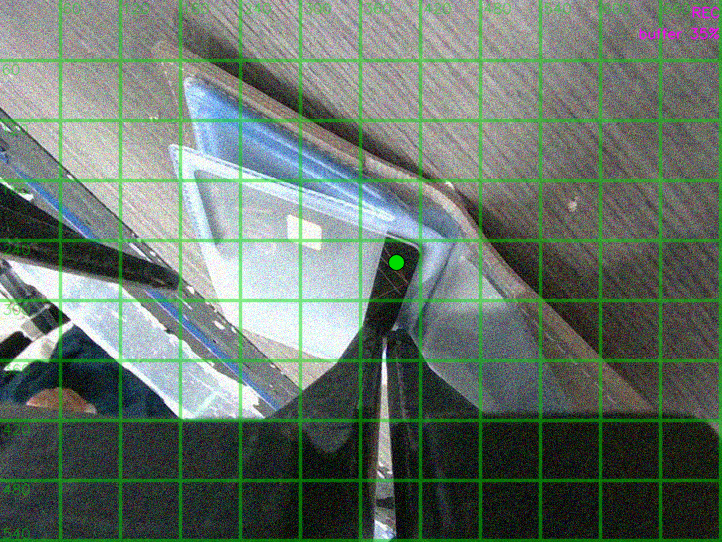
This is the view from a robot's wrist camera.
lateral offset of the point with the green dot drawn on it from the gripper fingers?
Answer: right: 4 millimetres
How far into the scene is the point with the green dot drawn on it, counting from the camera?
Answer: approximately 111 millimetres
